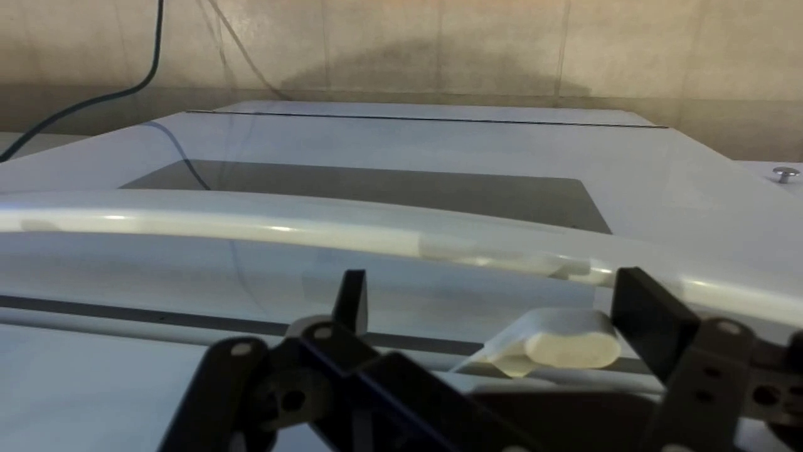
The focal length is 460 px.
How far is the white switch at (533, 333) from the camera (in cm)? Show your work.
Physical size ~ 2.1 cm
Edges: (531, 310), (538, 369)
Size in pixels = sqrt((538 - 531)**2 + (369 - 310)**2) = 59 px
Distance from the camera = focal length * physical size / size in pixels = 460 * 2.1 / 59 = 16.4 cm
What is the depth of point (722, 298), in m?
0.19
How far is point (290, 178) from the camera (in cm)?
43.0
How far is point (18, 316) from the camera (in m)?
0.22
